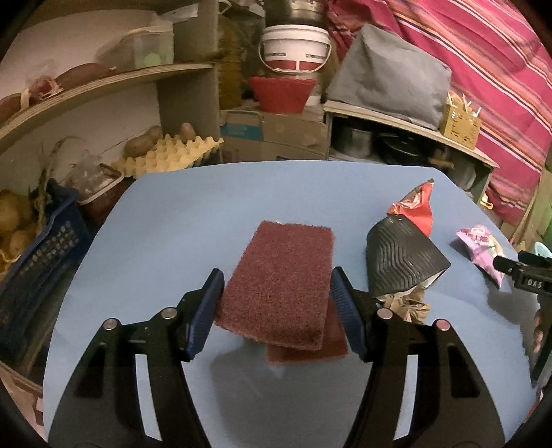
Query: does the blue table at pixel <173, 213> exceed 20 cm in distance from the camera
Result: yes
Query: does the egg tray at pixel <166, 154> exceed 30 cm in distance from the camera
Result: yes
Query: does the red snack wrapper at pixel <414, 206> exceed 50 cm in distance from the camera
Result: no
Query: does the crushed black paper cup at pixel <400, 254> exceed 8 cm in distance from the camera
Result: yes
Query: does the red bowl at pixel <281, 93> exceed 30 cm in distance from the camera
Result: yes
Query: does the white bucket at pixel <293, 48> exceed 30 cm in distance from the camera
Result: yes
